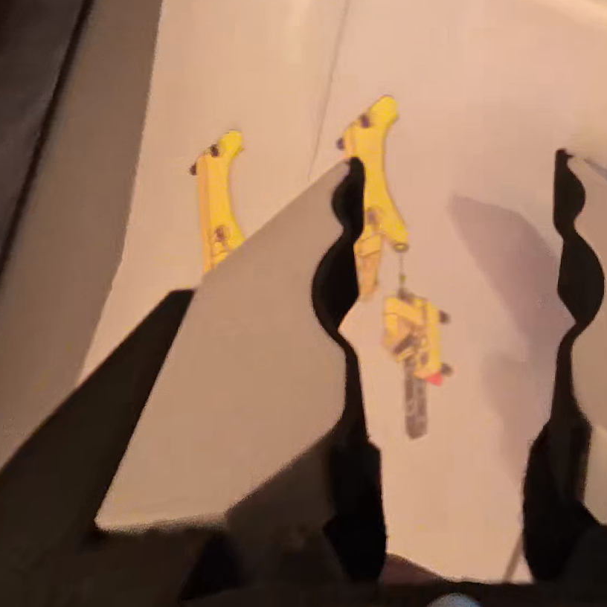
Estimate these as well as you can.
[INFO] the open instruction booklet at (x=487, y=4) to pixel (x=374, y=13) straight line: 0.043 meters
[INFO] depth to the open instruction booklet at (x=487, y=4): 0.143 meters
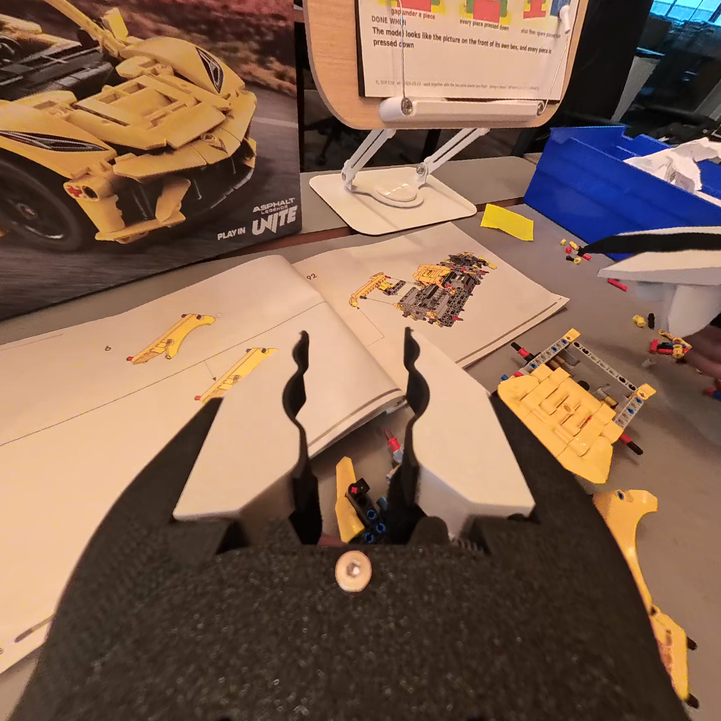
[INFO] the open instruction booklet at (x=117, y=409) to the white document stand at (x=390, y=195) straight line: 0.417 meters
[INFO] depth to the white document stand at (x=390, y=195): 0.441 meters
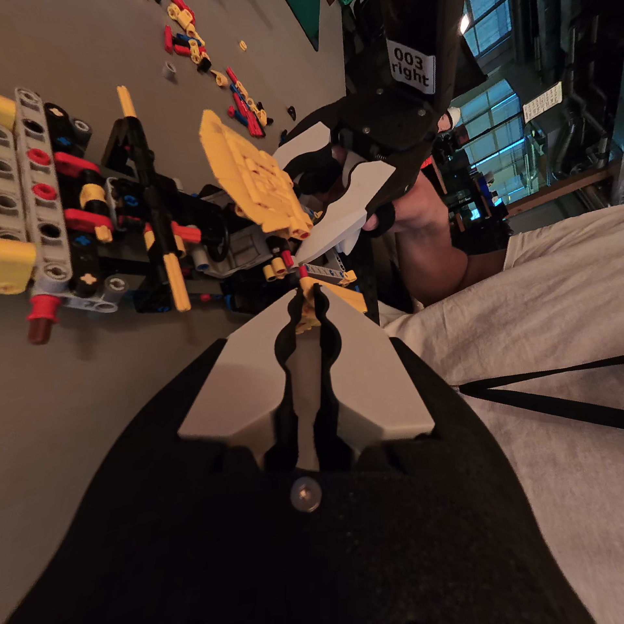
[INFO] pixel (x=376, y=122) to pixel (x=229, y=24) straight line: 0.243 meters
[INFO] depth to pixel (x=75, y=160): 0.106 meters
